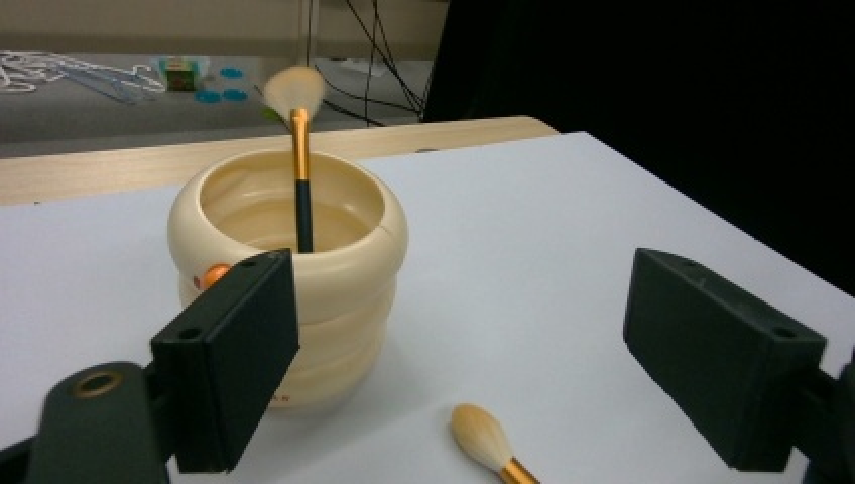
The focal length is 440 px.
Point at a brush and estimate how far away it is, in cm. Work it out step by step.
Location: (476, 428)
Edges: (480, 460), (505, 436)
Size in the image = √((505 - 480)² + (460 - 436)²) = 35 px
True size ≈ 1.6 cm
Depth = focal length × true size / size in the image = 440 × 1.6 / 35 = 20.1 cm
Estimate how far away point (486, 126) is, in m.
0.604
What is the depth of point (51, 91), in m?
1.632
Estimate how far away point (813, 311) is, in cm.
38.4
